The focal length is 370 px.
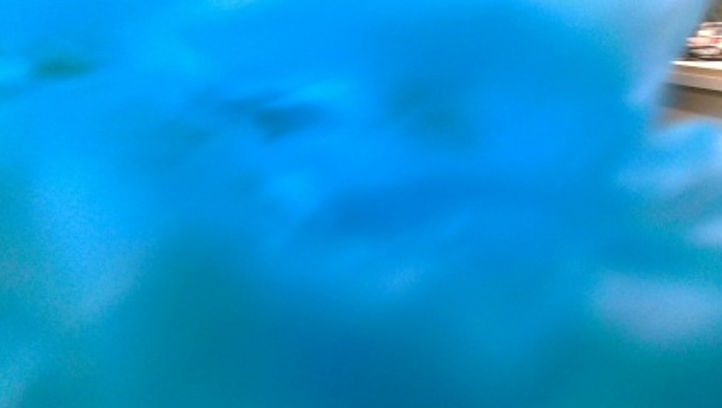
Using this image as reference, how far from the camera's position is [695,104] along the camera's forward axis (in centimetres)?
129.9
